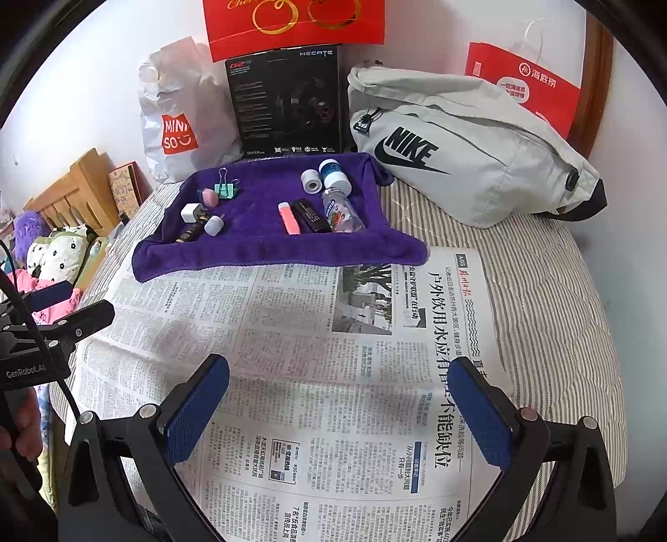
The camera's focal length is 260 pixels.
Between the spot at <311, 172> and the spot at <227, 264>, which is nearer the lens? the spot at <227, 264>
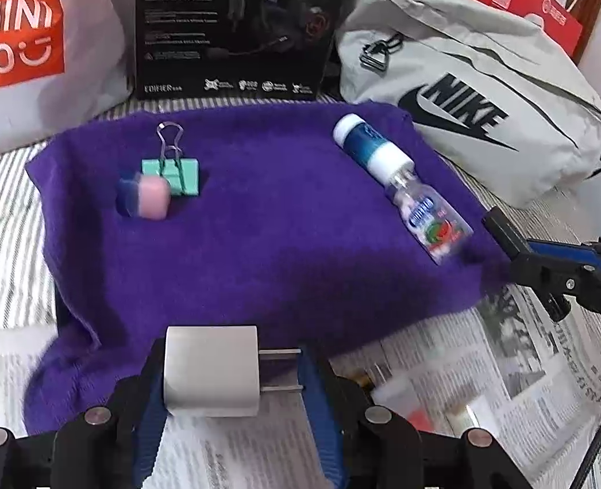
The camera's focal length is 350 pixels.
Between the spot at <272, 403> and the spot at <182, 331>, which is nearer the lens? the spot at <182, 331>
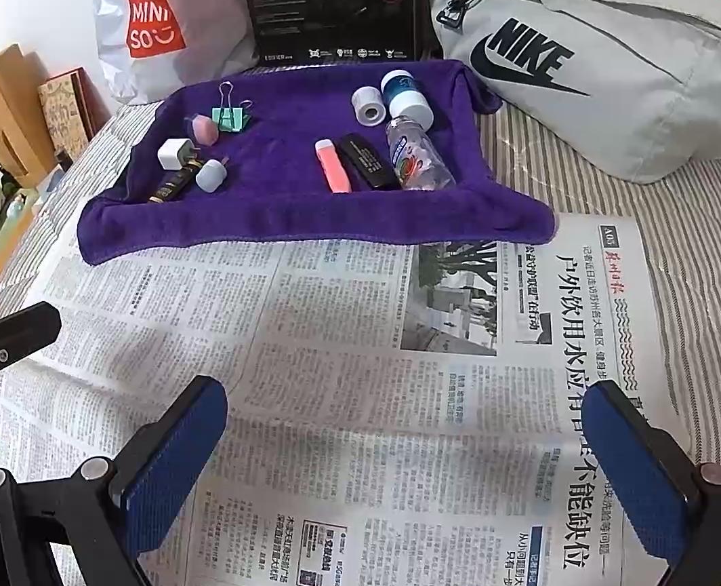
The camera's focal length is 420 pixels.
Between the spot at <600, 420> and the spot at <208, 300>, which is nearer the lens? the spot at <600, 420>
